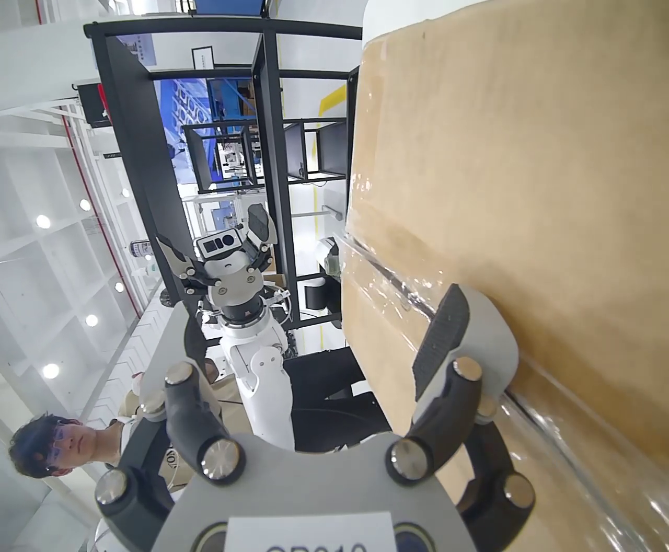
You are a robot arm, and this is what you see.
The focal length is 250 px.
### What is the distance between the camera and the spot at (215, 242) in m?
0.370 m

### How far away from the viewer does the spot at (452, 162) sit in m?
0.115 m

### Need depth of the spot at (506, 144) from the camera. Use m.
0.091 m

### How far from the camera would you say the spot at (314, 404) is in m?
0.861 m

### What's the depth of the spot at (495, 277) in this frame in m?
0.108 m

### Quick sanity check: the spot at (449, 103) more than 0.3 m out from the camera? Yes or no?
no

